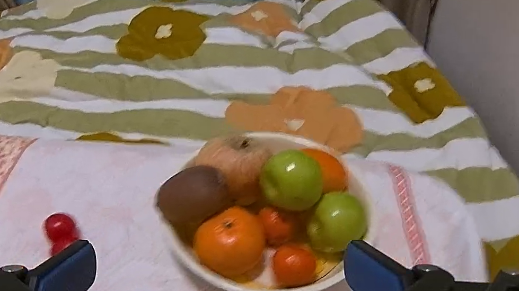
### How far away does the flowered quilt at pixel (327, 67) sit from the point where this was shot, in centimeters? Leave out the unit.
87.8

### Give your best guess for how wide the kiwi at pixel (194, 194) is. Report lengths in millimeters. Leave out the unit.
60

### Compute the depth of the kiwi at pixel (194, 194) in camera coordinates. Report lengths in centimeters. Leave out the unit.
31.4

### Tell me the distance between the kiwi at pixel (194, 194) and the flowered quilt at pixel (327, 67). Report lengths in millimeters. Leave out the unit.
669

